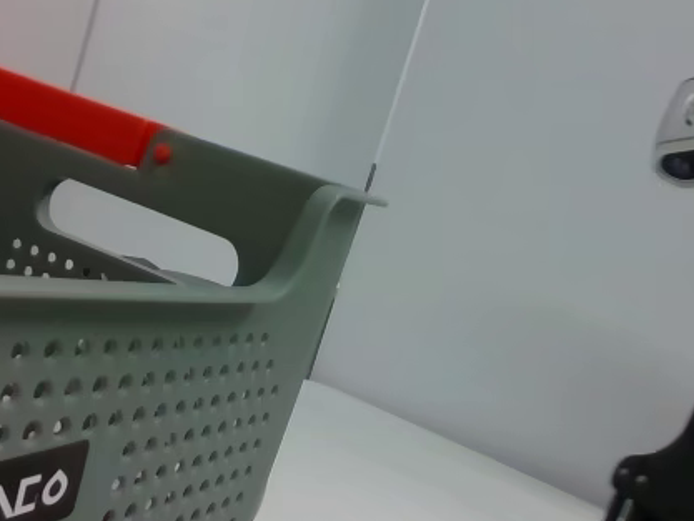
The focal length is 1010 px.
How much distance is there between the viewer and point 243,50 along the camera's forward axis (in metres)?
0.692

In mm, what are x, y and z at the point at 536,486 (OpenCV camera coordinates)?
(151, 181, 813)

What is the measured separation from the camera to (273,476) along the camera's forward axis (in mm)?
636

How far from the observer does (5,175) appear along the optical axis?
0.471 meters

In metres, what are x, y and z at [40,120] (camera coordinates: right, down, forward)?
(-0.143, -0.065, 0.472)

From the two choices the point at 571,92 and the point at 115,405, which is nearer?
the point at 115,405

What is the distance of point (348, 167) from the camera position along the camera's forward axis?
877 mm

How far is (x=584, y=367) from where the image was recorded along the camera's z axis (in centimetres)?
84.7

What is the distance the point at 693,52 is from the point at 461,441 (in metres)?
0.374

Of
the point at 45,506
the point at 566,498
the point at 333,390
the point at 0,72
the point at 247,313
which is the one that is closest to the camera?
the point at 45,506

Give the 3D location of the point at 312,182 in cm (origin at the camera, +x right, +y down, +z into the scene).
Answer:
(-1.4, -3.1, 40.1)

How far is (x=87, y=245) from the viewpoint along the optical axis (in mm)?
463

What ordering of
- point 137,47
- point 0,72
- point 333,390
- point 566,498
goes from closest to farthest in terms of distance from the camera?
point 0,72 < point 137,47 < point 566,498 < point 333,390

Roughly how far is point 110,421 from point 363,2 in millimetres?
602

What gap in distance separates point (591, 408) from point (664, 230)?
15.8cm

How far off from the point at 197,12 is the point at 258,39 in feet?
0.243

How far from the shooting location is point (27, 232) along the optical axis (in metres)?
0.469

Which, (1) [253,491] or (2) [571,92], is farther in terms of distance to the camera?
(2) [571,92]

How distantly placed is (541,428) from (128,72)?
46.8 centimetres

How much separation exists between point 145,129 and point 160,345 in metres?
0.202

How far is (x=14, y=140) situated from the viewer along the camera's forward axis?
0.470m

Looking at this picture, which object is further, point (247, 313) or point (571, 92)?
point (571, 92)

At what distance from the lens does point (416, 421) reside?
0.905m
